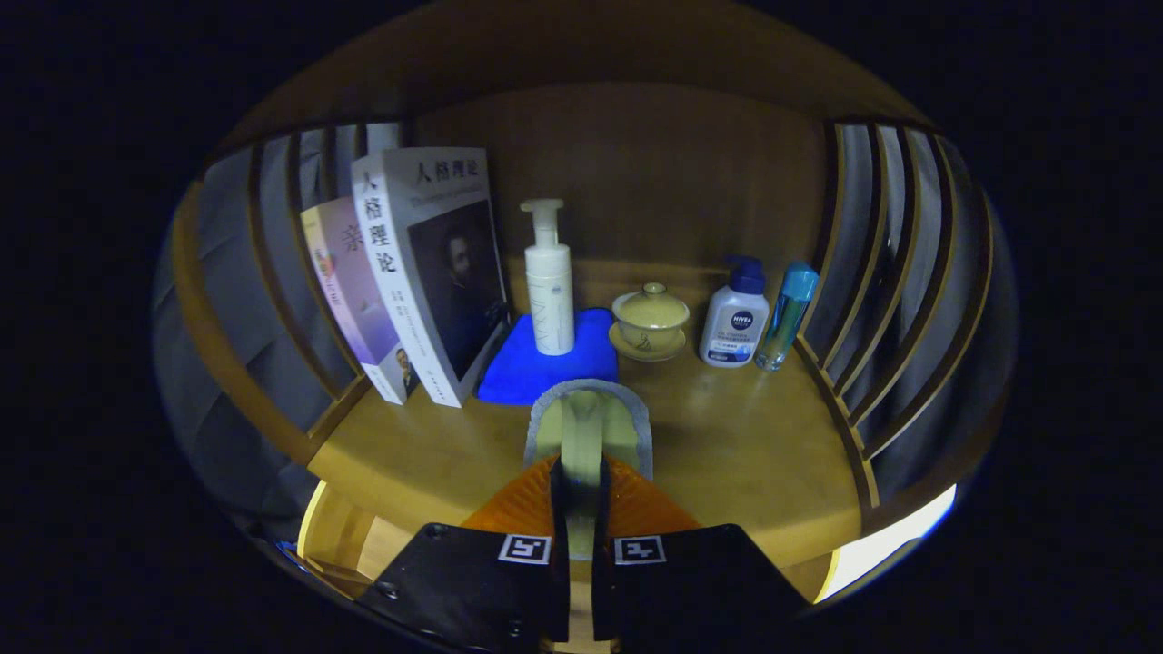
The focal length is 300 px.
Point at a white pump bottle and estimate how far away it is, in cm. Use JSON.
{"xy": [547, 255], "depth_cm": 25.0}
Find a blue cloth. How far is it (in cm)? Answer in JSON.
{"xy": [522, 373], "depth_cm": 27.6}
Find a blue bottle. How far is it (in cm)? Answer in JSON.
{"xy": [801, 278], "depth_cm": 22.1}
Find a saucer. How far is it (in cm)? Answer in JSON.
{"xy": [623, 346], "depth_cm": 32.1}
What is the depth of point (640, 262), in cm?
33.7
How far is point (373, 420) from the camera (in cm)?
24.4
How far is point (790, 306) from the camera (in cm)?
24.5
